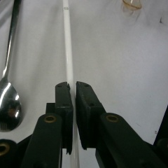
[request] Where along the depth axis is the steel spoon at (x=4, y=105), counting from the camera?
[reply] ~14.3 cm
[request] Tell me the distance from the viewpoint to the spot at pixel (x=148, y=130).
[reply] ~17.8 cm
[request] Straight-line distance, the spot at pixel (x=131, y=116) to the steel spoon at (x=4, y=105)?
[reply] ~13.8 cm
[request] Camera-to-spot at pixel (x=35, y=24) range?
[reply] ~18.7 cm
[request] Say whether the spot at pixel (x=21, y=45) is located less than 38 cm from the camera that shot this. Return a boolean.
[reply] true
